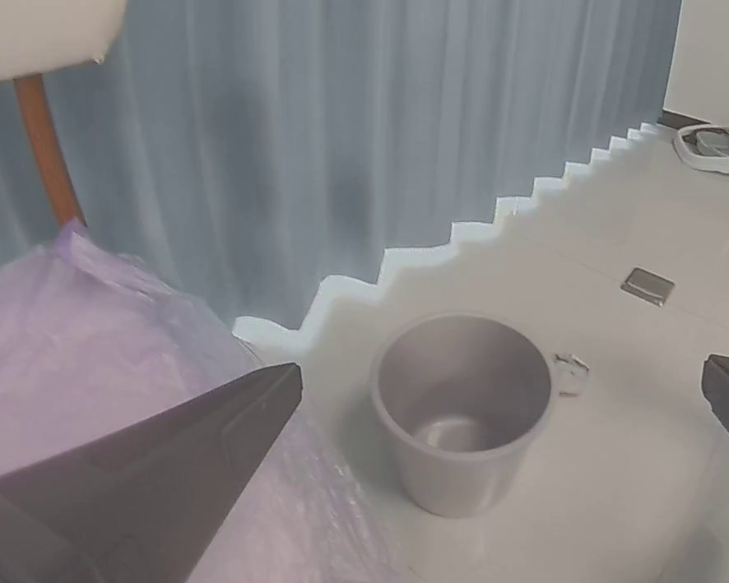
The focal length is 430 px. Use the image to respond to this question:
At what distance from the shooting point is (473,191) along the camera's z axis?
1.087 m

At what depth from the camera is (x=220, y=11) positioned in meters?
0.534

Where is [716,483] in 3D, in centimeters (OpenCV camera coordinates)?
(53.7, 36.9, 55.3)

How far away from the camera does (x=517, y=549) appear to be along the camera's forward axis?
0.571m

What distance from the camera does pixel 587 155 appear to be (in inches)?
54.00

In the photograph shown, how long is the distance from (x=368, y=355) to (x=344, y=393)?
10.2cm

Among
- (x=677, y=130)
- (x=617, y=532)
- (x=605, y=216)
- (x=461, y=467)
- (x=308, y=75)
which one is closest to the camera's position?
(x=461, y=467)

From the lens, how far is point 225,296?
0.840m

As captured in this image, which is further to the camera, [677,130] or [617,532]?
[677,130]

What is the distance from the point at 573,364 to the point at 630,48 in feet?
4.117

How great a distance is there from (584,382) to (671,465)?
0.733 feet

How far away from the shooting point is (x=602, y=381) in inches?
30.03

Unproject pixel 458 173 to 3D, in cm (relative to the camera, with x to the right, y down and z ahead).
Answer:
(23.4, -29.6, 104.5)

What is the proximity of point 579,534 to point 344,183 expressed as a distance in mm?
735

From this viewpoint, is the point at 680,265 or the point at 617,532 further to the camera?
the point at 680,265

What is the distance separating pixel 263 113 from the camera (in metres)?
0.612

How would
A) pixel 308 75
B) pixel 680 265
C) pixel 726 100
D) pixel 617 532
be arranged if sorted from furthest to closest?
pixel 726 100, pixel 680 265, pixel 308 75, pixel 617 532

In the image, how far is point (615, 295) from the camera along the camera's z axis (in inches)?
36.51

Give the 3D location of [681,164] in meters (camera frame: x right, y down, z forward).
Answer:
(1.326, -0.478, 1.409)

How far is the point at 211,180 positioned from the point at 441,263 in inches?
23.78

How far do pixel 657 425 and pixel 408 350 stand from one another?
1.577 feet

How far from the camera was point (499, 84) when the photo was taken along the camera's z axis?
2.950 ft

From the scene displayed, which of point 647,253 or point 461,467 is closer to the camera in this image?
point 461,467
